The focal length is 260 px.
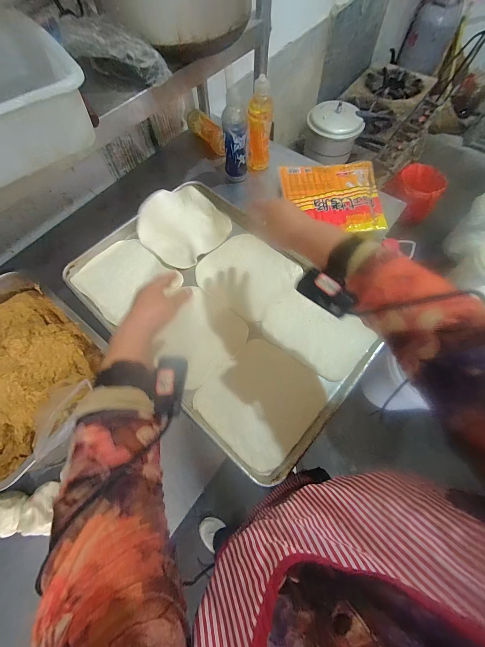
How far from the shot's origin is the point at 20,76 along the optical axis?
1.721 ft

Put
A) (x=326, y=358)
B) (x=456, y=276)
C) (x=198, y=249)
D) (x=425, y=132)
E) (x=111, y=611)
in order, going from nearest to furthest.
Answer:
(x=111, y=611) < (x=326, y=358) < (x=198, y=249) < (x=456, y=276) < (x=425, y=132)

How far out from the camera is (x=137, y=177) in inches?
35.30

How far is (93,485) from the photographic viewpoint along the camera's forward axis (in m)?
0.229

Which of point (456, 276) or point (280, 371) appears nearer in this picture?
point (280, 371)

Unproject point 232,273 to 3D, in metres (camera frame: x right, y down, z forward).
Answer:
(-0.023, -0.112, 0.575)

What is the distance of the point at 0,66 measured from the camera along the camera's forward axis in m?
0.504

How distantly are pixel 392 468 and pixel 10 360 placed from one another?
1.360 meters

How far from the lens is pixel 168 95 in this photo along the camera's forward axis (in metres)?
0.847

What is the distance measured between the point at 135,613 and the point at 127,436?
0.128m

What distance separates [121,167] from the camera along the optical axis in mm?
854

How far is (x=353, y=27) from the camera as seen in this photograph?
4.764ft

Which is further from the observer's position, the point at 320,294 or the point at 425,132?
the point at 425,132

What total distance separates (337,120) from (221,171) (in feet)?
2.689

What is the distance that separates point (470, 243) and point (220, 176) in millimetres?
1293

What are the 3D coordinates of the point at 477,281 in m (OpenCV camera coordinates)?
(1.196, -0.212, 1.307)

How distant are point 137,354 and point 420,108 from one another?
2.449m

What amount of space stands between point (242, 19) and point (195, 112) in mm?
373

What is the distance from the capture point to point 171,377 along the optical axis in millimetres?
306

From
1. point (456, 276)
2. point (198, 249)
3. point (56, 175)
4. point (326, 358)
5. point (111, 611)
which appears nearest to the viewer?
point (111, 611)

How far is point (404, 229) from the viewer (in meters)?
1.776

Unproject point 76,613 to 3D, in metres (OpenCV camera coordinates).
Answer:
(-0.111, 0.195, 0.172)

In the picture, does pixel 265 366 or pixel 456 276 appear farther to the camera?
pixel 456 276
